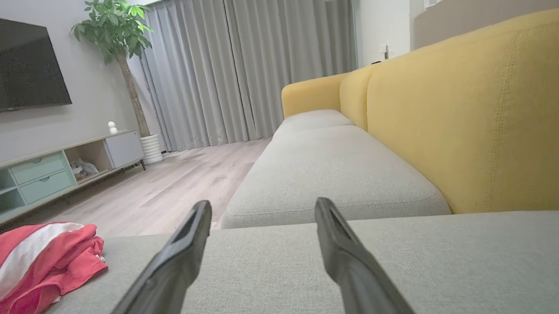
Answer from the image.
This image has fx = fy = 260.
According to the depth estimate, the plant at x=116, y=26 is 2.95 m from the camera.
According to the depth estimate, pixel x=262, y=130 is 3.90 m from the camera.
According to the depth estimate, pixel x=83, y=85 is 2.73 m from the camera.
